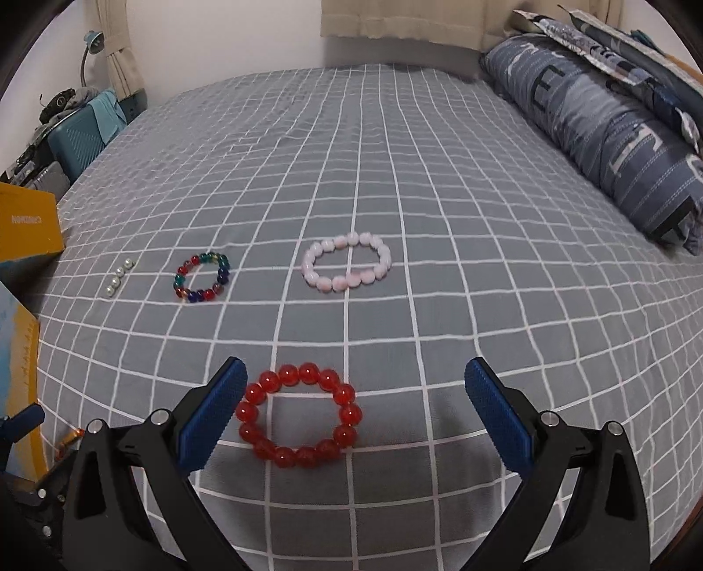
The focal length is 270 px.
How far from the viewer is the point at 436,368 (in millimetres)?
174

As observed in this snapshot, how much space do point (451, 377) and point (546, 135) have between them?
2.568ft

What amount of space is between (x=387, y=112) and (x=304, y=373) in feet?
2.00

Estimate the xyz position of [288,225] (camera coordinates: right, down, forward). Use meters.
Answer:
(-0.074, -0.064, 0.273)

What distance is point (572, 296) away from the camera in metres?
0.21

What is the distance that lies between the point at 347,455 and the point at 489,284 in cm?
17.9

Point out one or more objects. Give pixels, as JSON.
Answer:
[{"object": "pink bead bracelet", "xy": [347, 262]}, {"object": "red bead bracelet", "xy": [300, 415]}, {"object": "multicoloured bead bracelet", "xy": [203, 277]}, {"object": "blue patterned pillow", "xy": [615, 132]}]

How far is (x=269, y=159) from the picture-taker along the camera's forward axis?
1.272 ft

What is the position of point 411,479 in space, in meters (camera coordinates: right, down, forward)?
(0.031, 0.115, 0.128)

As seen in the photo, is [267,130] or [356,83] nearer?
[267,130]

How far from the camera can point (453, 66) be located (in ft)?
2.40

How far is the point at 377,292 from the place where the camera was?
215mm

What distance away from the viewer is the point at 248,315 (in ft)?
0.65

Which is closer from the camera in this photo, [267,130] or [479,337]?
[479,337]

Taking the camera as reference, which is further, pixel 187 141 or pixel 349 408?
pixel 187 141

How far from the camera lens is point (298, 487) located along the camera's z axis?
125mm

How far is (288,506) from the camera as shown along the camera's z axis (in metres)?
0.12

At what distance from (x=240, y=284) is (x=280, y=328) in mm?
62
